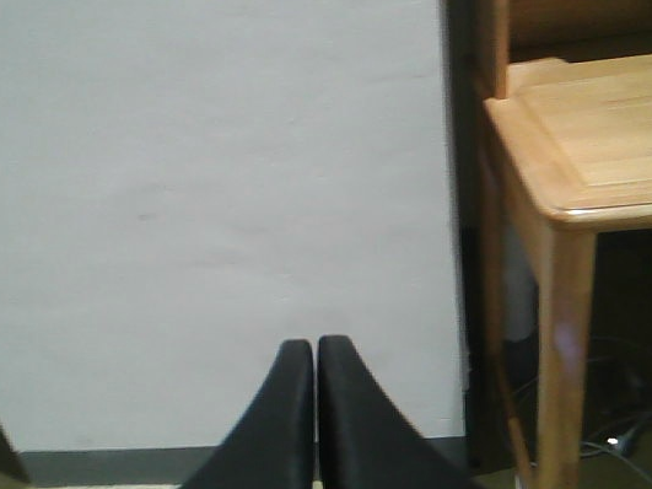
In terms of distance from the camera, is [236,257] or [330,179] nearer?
[330,179]

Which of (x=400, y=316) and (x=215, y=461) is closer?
(x=215, y=461)

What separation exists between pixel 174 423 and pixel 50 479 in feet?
1.183

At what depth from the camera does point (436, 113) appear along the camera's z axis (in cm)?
79.1

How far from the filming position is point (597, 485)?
113.5 centimetres

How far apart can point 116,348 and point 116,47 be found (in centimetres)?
52.7

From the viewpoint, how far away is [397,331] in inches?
38.92

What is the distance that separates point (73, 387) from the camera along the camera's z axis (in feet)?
3.686

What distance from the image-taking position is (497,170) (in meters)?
0.800

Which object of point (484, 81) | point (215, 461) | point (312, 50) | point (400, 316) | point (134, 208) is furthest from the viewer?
point (400, 316)

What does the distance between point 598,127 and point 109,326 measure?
0.799 m

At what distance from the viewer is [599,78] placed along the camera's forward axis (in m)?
0.789

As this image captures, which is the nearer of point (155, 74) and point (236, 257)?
point (155, 74)

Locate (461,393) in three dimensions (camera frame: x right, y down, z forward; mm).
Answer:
(228, 252, 1051)

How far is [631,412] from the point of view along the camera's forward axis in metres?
1.252

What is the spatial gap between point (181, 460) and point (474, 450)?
56.0 centimetres

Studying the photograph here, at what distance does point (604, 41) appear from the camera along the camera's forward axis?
91.4 centimetres

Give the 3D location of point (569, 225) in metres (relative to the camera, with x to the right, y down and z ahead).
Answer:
(0.210, -0.017, 0.538)

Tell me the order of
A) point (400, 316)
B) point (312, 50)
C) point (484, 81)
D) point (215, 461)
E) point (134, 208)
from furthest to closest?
point (400, 316), point (134, 208), point (484, 81), point (312, 50), point (215, 461)

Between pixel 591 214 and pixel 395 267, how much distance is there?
415 millimetres

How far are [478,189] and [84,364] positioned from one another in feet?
2.513

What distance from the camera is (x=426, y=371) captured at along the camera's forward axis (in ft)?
3.378

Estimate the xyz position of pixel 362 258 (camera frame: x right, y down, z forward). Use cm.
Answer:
(5.5, 2.1, 91.9)
